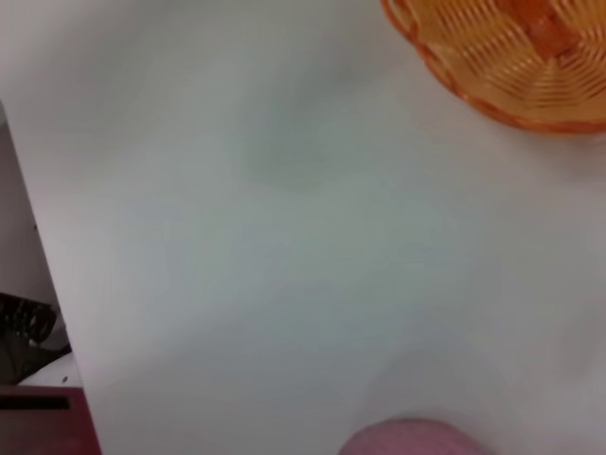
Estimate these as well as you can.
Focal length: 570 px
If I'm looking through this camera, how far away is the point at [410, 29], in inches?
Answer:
10.1 in.
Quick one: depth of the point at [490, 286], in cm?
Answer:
Looks like 26.8 cm.
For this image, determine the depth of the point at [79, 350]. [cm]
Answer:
That's 32.2 cm.
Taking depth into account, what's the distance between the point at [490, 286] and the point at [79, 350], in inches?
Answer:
The distance is about 8.8 in.
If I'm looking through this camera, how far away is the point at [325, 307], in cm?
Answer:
28.8 cm or so.
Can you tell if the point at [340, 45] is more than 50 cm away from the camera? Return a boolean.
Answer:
False
